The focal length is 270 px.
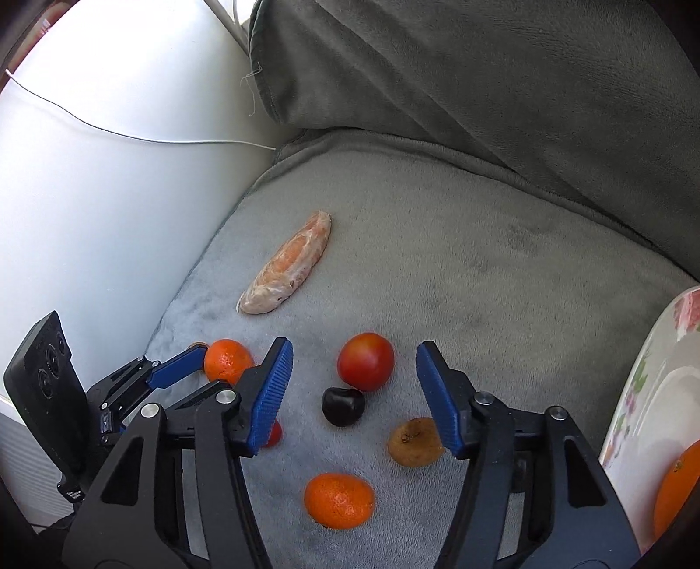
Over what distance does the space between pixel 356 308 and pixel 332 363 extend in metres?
0.04

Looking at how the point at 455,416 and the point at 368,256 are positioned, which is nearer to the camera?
the point at 455,416

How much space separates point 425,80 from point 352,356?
0.18m

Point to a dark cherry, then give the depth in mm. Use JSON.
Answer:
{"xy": [342, 406], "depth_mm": 136}

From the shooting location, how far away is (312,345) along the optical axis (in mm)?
179

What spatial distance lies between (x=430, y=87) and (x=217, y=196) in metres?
0.27

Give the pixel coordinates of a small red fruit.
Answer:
(273,433)

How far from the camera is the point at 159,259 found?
26.8cm

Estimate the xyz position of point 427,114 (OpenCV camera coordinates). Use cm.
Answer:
(5.9, -12.6, 17.6)

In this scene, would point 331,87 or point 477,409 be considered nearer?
point 477,409

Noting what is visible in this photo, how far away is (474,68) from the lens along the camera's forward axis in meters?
0.11

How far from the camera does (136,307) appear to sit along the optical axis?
259 millimetres

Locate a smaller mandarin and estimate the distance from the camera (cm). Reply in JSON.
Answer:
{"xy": [339, 500], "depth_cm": 9.7}

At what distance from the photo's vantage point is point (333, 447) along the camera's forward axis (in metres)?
0.14

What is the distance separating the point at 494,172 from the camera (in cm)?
18.0

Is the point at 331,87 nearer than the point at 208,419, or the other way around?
the point at 208,419

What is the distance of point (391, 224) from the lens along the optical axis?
0.20 meters

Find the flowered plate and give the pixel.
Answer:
(647, 393)

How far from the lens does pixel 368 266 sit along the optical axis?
19.0 cm

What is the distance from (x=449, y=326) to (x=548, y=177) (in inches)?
5.11

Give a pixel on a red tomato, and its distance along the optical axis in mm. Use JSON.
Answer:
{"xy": [365, 361], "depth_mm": 137}

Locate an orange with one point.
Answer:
(678, 486)

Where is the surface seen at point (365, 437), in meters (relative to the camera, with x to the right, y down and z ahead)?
(0.008, 0.093, 0.136)
